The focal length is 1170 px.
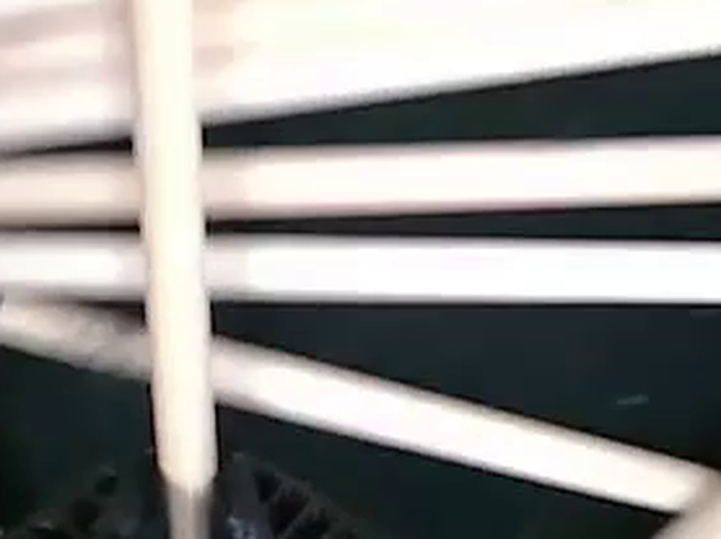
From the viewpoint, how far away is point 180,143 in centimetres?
11.5

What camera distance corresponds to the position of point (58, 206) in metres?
0.123

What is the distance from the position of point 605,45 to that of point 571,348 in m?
0.034

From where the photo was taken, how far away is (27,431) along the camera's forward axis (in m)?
0.137

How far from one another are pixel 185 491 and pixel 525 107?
0.177 ft

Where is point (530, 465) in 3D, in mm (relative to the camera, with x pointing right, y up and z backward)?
(19, -22, -136)

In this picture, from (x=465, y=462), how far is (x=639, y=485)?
2.0 centimetres

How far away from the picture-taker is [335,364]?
0.436 feet

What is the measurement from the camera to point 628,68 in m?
0.118

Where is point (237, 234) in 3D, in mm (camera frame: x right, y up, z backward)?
(-13, 4, -127)

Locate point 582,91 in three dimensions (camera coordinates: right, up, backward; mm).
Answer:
(22, 17, -119)

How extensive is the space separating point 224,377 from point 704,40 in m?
0.060

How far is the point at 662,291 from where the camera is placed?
12.7 cm

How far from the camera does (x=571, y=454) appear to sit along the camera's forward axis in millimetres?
136

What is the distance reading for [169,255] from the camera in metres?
0.119

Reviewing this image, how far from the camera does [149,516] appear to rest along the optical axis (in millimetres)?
120

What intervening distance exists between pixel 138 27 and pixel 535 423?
63 millimetres

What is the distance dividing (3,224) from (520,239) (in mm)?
55
